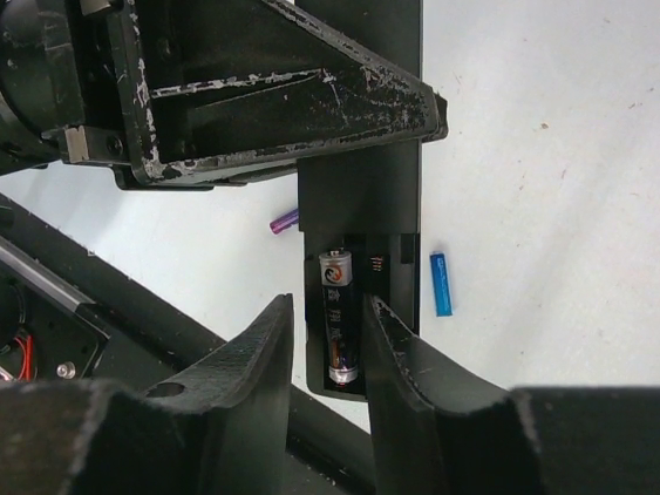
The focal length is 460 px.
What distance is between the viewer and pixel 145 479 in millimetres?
40

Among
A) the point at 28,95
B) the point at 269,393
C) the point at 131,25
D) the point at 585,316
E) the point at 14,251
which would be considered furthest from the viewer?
the point at 14,251

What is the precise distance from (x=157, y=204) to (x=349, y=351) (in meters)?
0.29

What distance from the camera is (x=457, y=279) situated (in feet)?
1.06

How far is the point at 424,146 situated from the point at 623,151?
133 mm

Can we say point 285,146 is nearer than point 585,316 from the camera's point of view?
Yes

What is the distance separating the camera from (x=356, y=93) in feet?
0.44

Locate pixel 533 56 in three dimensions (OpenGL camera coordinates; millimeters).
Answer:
(148, 138, -332)

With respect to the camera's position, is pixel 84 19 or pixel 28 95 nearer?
pixel 84 19

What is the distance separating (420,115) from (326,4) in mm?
48

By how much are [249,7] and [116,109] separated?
0.170 feet

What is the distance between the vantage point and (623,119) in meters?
0.31

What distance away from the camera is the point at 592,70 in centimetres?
32.1

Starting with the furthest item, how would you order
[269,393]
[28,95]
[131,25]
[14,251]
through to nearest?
[14,251] > [28,95] > [131,25] > [269,393]

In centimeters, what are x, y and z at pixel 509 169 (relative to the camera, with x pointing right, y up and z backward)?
(12.7, 5.5, -32.4)

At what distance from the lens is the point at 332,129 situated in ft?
0.45

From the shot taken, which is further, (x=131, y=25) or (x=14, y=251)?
(x=14, y=251)

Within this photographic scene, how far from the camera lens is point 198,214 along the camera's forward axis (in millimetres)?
376

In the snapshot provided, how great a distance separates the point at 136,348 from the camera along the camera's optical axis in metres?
0.36

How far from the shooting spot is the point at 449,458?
0.05 m

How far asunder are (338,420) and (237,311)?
0.11m

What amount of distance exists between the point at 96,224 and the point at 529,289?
35.3 centimetres

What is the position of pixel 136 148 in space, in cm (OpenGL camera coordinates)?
(-5.9, 3.0, -13.9)
